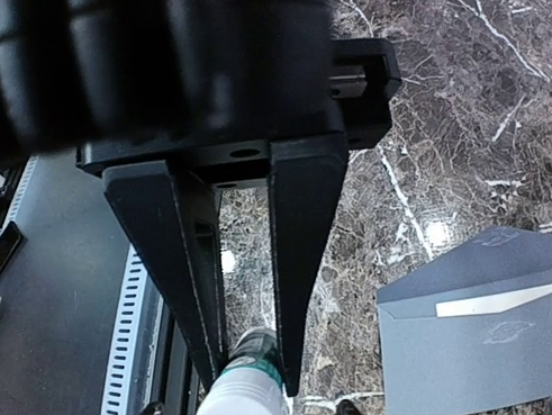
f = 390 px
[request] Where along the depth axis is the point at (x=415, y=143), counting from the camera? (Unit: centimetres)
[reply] 40 centimetres
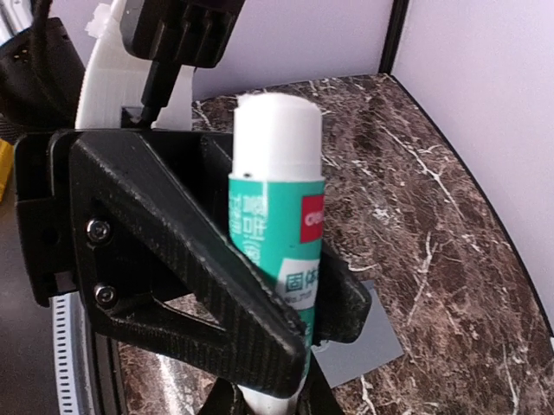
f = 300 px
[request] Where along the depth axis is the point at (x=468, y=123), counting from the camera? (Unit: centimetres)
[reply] 52 centimetres
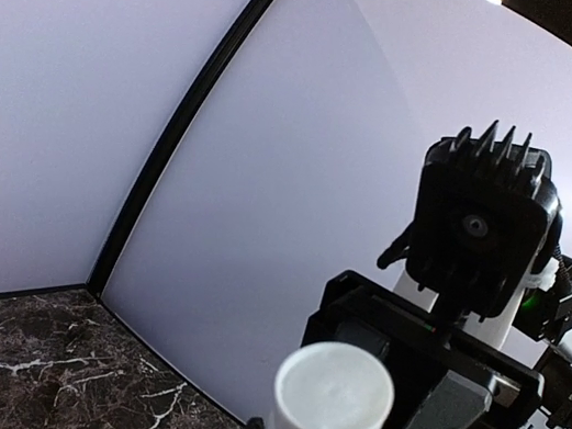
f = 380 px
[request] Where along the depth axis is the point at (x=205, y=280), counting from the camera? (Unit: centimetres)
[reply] 72 centimetres
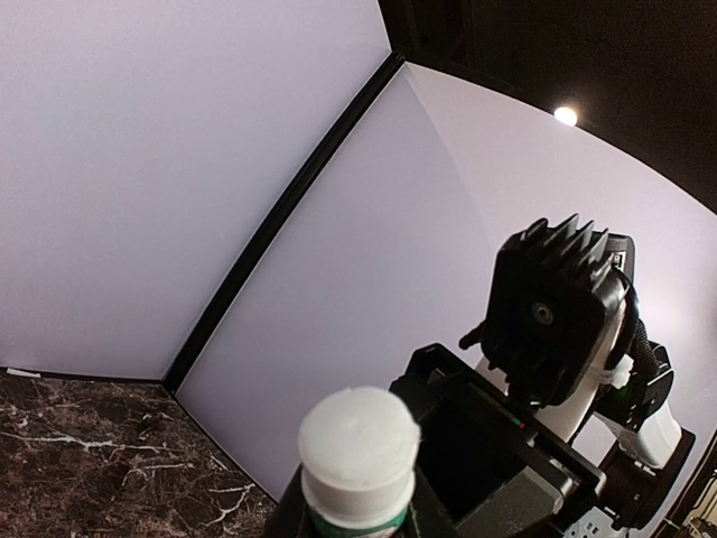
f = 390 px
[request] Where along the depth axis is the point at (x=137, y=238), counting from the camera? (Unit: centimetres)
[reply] 57 centimetres
